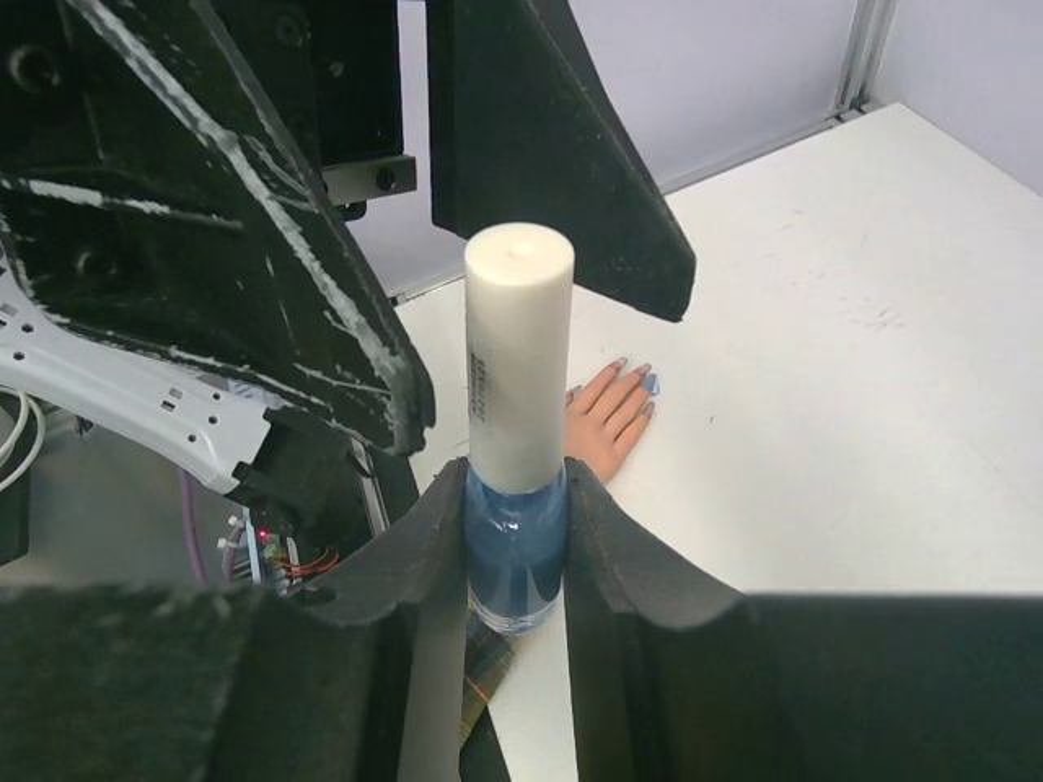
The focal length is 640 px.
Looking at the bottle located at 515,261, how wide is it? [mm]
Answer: Approx. 16 mm.
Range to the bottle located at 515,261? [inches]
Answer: Approx. 3.4 in.
